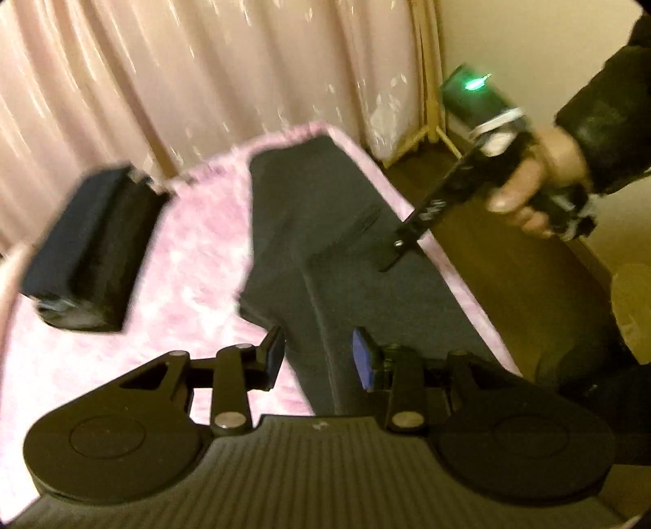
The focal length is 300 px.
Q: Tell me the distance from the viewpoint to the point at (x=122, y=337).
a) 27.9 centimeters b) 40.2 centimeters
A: b)
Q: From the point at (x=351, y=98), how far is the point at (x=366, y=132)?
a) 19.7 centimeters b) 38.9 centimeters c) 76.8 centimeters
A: a)
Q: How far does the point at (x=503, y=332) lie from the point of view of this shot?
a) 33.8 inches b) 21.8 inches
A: a)
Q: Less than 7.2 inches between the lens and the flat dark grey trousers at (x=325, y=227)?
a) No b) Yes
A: a)
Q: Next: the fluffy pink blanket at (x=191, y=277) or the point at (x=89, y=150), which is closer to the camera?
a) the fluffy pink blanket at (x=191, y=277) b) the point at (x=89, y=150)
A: a)
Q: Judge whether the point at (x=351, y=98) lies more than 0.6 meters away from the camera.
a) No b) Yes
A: b)
